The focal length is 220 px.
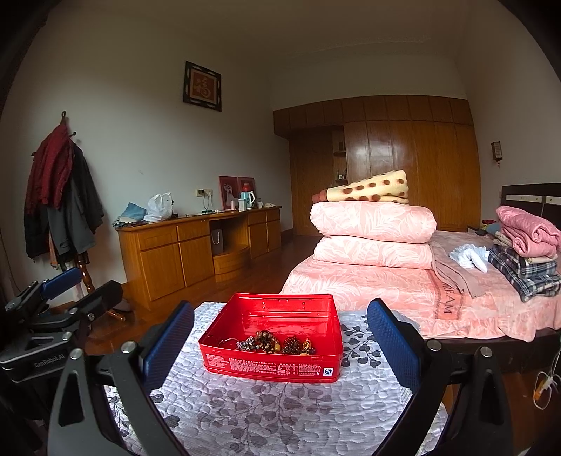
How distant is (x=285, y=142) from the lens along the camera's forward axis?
419.3cm

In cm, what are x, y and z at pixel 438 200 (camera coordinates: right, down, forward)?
(244.7, -60.0, 265.3)

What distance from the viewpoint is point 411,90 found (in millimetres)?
2433

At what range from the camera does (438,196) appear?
103.83 inches

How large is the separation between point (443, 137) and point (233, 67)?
356.4 cm

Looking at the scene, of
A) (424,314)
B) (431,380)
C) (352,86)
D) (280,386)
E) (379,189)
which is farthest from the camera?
(352,86)

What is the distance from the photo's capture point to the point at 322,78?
313.2 cm

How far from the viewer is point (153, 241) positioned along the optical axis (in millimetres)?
1489

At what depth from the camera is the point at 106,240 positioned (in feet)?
4.769

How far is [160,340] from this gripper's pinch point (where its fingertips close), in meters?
0.076

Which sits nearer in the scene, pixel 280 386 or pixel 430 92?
pixel 280 386

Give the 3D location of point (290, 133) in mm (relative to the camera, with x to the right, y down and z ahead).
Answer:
(186, -2053, 3841)

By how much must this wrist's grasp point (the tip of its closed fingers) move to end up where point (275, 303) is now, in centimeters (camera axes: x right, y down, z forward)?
(-1.3, 12.7, 40.3)

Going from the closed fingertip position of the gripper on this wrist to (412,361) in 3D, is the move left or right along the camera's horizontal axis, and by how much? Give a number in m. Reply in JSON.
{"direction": "right", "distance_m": 0.052}

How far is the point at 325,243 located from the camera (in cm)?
113.1

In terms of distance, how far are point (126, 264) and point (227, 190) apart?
5.505ft

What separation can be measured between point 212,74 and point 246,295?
3.181 meters

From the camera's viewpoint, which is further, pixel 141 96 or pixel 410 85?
pixel 410 85

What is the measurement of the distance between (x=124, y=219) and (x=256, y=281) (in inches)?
54.40

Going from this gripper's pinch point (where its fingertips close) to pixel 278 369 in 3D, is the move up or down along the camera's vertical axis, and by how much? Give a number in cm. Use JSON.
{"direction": "down", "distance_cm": 17.6}

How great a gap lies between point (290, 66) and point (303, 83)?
1.654 ft

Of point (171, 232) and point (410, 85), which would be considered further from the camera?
point (410, 85)

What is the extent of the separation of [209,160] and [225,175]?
343mm

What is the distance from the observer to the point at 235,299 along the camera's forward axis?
52.6cm

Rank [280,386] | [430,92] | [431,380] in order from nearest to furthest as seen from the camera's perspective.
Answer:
[431,380]
[280,386]
[430,92]

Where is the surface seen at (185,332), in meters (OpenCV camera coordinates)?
(-0.049, 0.048, 0.096)

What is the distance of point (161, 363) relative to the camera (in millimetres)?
71
